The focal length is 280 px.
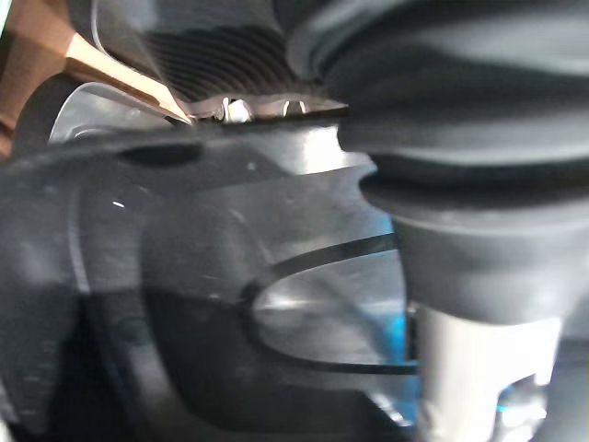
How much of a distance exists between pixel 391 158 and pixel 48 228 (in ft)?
0.420

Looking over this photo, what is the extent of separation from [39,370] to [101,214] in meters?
0.084

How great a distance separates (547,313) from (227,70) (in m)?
0.132

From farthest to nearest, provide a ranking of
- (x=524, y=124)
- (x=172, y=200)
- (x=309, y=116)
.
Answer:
(x=172, y=200) > (x=309, y=116) > (x=524, y=124)

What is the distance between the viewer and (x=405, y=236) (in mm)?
64

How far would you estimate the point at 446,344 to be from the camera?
0.068m

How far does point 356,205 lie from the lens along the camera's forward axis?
0.430 feet

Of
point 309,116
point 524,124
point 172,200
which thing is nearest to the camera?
point 524,124

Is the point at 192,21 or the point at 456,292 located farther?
the point at 192,21

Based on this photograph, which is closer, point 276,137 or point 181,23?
point 276,137

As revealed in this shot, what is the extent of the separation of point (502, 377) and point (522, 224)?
0.131ft

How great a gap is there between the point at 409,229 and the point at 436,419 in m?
0.056

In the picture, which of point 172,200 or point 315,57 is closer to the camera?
point 315,57

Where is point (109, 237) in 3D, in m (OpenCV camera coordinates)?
(-0.088, 0.003, 0.126)

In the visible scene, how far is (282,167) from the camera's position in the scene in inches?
4.51

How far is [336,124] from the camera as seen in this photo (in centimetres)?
9.1

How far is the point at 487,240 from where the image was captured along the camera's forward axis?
52 millimetres

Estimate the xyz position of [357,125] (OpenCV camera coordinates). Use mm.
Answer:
(12, -23, 61)

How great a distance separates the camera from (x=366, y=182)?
0.228 feet

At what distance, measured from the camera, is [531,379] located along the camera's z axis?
6.6 centimetres

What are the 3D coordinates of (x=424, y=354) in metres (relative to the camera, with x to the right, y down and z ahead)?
(0.033, 0.034, 0.075)

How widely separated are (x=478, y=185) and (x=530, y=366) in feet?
0.148

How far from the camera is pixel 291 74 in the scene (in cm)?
9.2
